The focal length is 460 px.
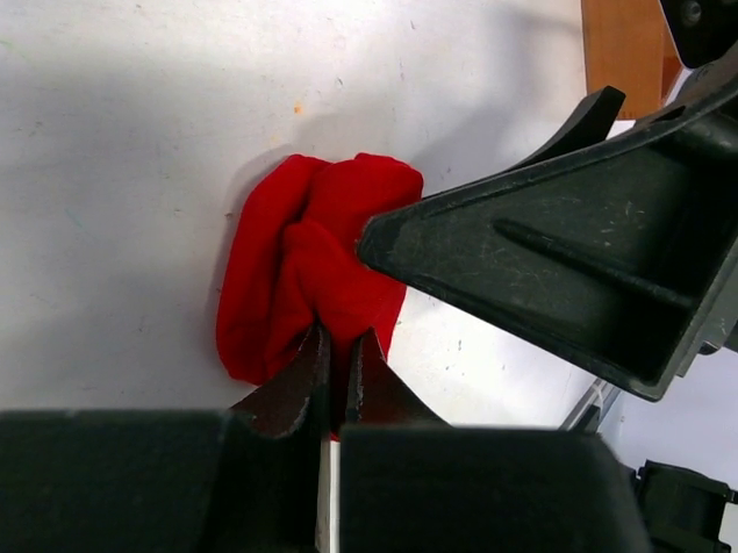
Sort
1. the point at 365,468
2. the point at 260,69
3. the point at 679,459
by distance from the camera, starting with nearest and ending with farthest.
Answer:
the point at 365,468 → the point at 260,69 → the point at 679,459

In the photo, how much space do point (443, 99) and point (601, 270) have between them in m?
0.128

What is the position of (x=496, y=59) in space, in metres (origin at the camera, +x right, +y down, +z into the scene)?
(0.067, -0.114, 0.239)

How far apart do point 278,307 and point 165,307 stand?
0.105 feet

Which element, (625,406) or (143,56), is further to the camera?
(625,406)

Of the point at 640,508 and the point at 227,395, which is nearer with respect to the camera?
the point at 227,395

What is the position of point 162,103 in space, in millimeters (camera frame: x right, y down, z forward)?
(-54, -45, 117)

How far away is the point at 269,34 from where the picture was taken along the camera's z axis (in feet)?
0.449

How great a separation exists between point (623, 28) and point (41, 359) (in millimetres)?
367

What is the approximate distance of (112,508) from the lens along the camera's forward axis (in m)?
0.030

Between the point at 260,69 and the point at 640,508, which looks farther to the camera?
the point at 640,508

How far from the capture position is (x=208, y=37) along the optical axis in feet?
0.405

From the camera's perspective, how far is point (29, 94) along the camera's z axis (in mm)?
97

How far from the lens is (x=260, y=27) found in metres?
0.134

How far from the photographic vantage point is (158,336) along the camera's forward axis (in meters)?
0.129

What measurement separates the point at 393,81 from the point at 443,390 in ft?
0.558

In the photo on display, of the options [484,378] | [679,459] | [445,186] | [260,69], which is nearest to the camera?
[260,69]

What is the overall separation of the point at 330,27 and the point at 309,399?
128 millimetres

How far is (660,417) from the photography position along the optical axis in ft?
2.278

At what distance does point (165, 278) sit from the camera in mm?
127

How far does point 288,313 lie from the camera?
13.0cm

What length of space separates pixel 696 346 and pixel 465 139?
145 mm

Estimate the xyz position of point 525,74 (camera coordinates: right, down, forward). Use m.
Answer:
(0.092, -0.118, 0.266)
